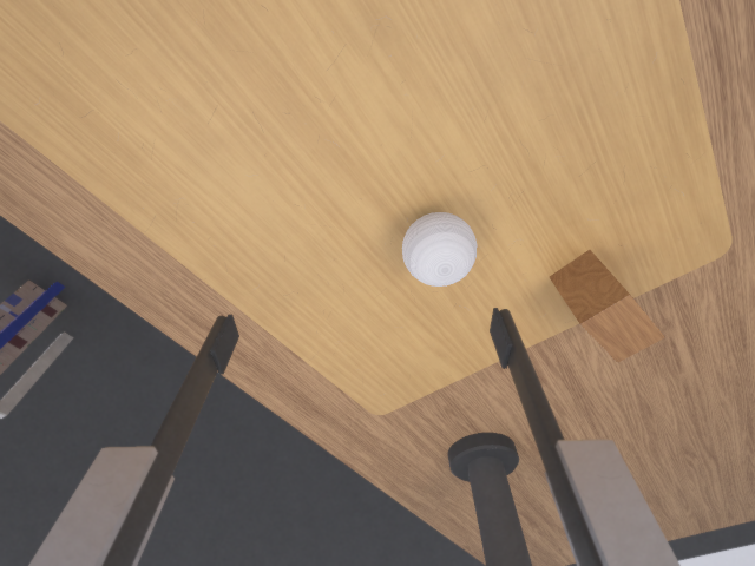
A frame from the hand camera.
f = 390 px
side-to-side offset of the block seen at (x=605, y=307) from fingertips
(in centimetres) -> 17.8 to the right
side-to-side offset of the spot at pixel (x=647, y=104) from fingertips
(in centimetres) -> 19.1 to the right
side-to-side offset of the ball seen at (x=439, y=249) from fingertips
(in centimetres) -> 4.9 to the right
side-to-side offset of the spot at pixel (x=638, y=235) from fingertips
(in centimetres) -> 22.6 to the right
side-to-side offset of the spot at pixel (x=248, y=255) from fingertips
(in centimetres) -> 10.4 to the left
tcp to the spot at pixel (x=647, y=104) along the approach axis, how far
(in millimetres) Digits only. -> 167
